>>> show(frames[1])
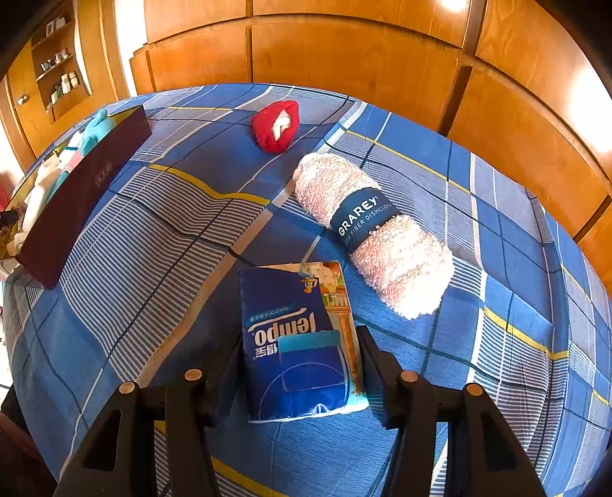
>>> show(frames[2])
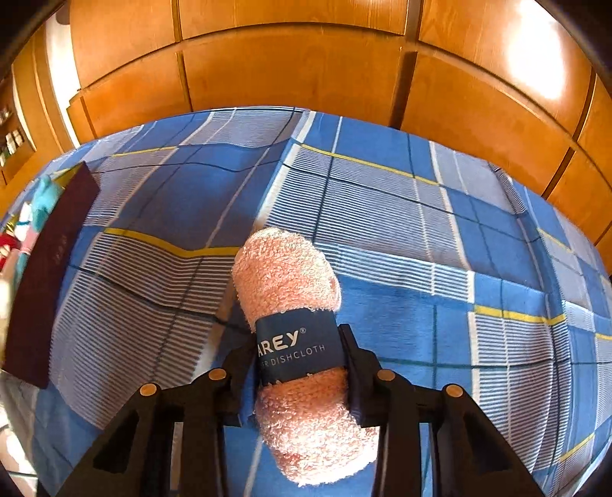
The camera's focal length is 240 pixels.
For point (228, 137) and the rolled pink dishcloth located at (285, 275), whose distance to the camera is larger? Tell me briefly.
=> Point (228, 137) is further away.
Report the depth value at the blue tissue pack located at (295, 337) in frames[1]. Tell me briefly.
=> Maybe 9.5 centimeters.
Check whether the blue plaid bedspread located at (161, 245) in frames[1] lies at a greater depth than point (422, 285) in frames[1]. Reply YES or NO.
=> YES
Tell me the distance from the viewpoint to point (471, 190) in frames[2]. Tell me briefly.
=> Somewhere near 22.7 centimeters.
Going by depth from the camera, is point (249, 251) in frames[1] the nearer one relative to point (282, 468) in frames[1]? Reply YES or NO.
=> NO
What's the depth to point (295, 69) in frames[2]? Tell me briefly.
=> Somewhere near 26.9 centimeters.
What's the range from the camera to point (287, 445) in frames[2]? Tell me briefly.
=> About 6.8 centimeters.
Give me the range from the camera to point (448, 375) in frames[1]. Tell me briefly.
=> Maybe 11.0 centimeters.
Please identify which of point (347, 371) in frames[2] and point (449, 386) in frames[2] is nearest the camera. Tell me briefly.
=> The nearer one is point (449, 386) in frames[2].
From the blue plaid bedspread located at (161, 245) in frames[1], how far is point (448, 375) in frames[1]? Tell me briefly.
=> ~20.9 centimeters
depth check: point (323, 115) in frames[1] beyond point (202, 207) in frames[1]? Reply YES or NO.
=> YES
